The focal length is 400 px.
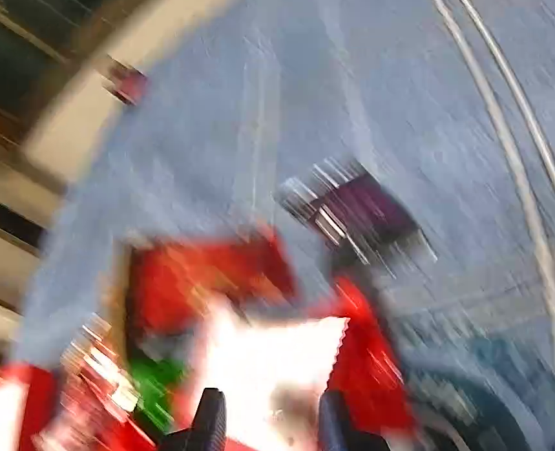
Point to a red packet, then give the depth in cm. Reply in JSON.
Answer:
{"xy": [370, 369], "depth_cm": 13.8}

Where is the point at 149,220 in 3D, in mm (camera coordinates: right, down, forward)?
(-108, -7, 327)

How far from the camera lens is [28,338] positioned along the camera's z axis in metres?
0.422

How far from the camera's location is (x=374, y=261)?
0.559 feet

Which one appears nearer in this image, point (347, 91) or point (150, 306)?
point (150, 306)

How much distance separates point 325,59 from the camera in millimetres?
247

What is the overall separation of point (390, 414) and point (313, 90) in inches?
7.80

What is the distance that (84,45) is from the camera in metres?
1.465

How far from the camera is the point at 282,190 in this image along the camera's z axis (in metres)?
0.233

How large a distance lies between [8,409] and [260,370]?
0.409 m

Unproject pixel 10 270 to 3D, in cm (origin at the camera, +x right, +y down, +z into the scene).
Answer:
(-152.5, 19.2, 189.7)

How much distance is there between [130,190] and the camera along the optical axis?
15.10 inches

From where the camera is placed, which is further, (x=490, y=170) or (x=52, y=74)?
(x=52, y=74)

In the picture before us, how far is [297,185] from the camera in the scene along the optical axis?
0.227m

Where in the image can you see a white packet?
(270, 363)

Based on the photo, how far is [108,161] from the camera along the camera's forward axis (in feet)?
1.774

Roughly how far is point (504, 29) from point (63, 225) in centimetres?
58.1

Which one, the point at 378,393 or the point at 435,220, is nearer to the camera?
the point at 378,393

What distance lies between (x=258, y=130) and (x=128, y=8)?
1.318m
